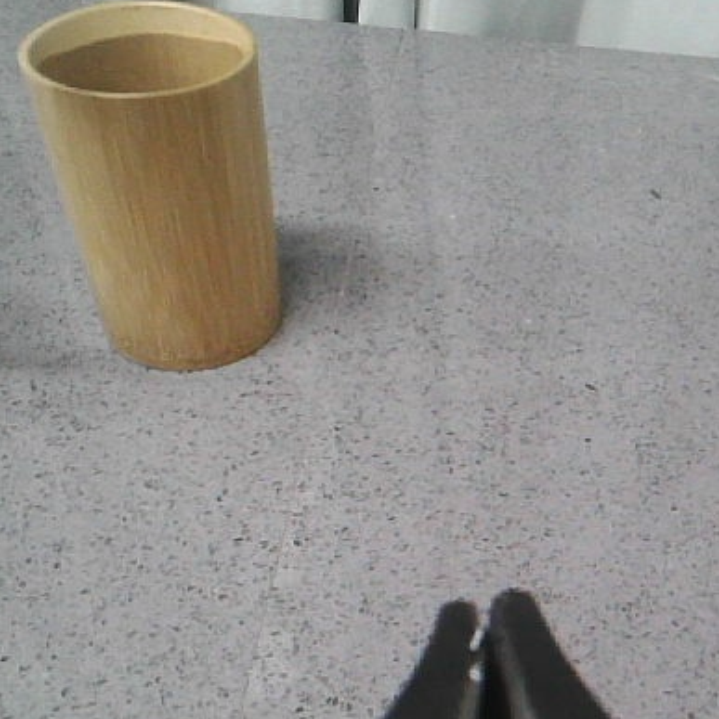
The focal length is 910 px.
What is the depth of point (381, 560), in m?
0.343
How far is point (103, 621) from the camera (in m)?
0.316
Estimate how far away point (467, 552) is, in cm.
34.8
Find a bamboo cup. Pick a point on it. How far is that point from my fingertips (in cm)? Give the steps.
Where the fingertips would meet: pixel (507, 668), depth ≈ 11.7 cm
Bamboo cup: pixel (101, 75), depth ≈ 36.6 cm
Forward = object depth - fingertip depth = 36.6 - 11.7 = 24.9 cm
Right of the fingertips ≈ -15.5 cm
Down from the fingertips ≈ -16.7 cm
Distance = sqrt(forward^2 + right^2 + down^2) = sqrt(24.9^2 + (-15.5)^2 + (-16.7)^2) = 33.8 cm
